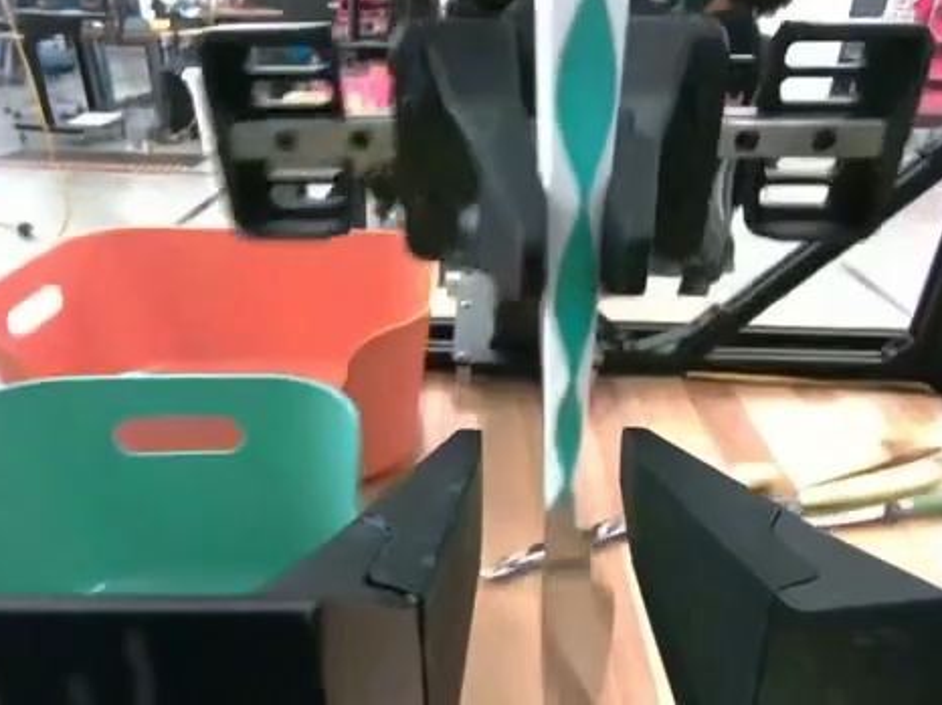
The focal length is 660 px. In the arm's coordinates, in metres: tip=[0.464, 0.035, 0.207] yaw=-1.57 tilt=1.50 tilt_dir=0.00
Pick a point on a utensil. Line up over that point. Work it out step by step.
Utensil: at (558, 281)
Going straight down, the gripper lands: below the image
Offset right in the image ~ 0.000 m
Offset up in the image ~ 0.016 m
Image right, in the arm's axes = (cos(yaw), sin(yaw)) = (cos(-1.57), sin(-1.57)) = (0.001, -1.000)
Image up, in the arm's axes = (-sin(yaw), cos(yaw)) = (1.000, 0.001)
Move = offset right * image right + offset up * image up = 0.000 * (0.001, -1.000) + 0.016 * (1.000, 0.001) = (0.016, 0.000) m
Target = tip + move = (0.464, 0.035) + (0.016, 0.000) = (0.480, 0.035) m
Length of the move = sqrt(0.016**2 + 0.000**2) = 0.016 m
Lined up to begin with (within 0.02 m)? 0.016 < 0.02, so yes
